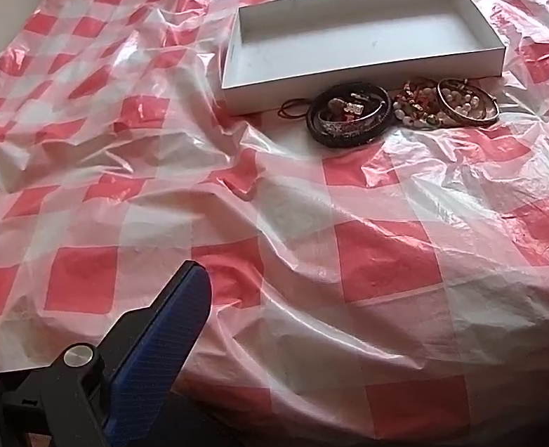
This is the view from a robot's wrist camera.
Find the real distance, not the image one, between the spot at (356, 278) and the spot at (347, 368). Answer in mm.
approx. 54 millimeters
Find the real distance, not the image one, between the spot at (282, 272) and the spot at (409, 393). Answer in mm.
approx. 109 millimeters
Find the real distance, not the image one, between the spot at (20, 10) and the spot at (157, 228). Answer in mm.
approx. 872 millimeters
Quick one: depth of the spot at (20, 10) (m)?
approx. 0.823 meters
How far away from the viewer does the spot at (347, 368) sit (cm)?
approx. 23.7 centimeters
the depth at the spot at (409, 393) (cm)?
approx. 22.9 centimeters
